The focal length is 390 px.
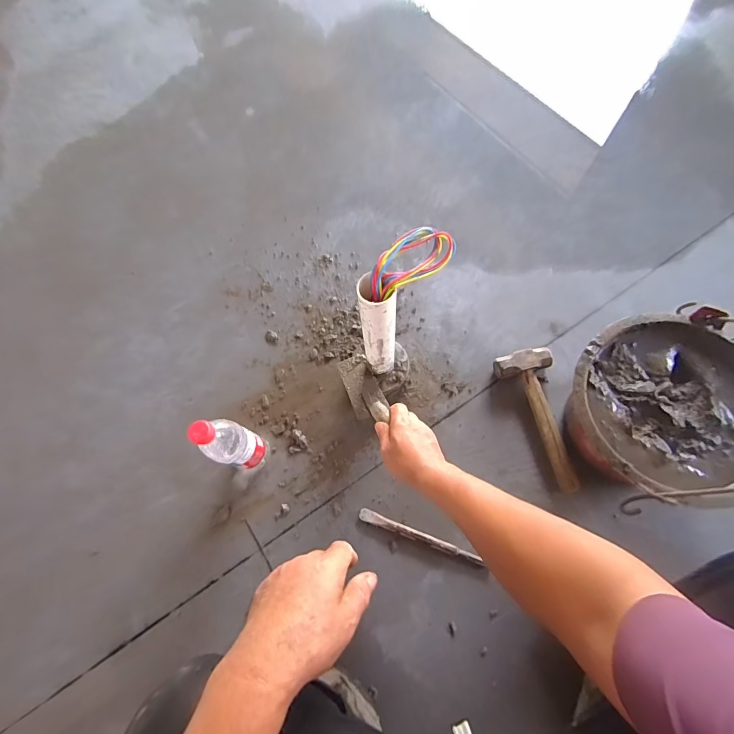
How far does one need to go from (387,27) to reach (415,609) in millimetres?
1503

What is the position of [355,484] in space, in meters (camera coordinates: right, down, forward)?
(-0.021, 0.213, 0.699)

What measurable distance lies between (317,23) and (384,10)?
0.687ft

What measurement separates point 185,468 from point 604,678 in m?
0.669

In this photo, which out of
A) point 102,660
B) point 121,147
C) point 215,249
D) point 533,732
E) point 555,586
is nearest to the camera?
point 555,586

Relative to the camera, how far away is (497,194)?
0.915 meters

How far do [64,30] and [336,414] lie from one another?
4.875 feet

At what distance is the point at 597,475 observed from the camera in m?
0.662

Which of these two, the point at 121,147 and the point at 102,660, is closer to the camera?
the point at 102,660

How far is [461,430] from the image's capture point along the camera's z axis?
722mm

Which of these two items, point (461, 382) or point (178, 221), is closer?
point (461, 382)

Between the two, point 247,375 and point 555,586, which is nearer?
point 555,586

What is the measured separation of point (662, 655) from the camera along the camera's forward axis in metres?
0.251

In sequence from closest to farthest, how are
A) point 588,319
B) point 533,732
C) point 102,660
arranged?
point 533,732 < point 102,660 < point 588,319

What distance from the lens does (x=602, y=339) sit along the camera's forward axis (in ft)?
2.001

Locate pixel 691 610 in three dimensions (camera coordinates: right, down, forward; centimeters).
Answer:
(22.4, 16.9, 27.6)

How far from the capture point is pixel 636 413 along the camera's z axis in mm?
594

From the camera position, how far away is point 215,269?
87.5cm

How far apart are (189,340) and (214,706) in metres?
0.694

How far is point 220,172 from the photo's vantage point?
95.4 centimetres

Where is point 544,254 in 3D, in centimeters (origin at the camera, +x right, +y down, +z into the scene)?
(37.6, -23.8, 83.9)

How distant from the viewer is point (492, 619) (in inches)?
24.04

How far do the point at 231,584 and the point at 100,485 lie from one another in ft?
0.993
